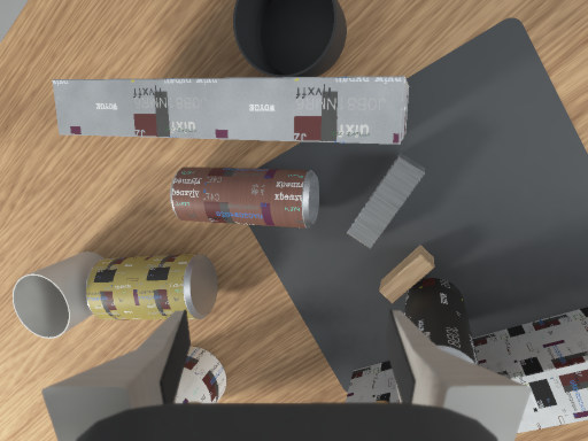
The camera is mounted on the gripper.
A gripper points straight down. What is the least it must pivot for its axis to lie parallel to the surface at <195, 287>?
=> 1°
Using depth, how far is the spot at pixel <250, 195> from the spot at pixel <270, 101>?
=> 11.9 cm
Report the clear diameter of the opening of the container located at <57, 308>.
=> 6.9 cm
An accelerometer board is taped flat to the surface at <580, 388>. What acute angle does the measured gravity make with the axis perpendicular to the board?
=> 0°
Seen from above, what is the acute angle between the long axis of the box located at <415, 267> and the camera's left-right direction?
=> 49°
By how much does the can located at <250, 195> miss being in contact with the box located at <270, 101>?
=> 3.3 cm
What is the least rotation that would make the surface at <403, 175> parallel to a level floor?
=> 0°
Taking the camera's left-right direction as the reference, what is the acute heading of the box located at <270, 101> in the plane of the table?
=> 0°
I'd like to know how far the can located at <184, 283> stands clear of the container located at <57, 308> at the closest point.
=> 0.8 cm
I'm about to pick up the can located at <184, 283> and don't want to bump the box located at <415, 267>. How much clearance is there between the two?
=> 17.4 cm
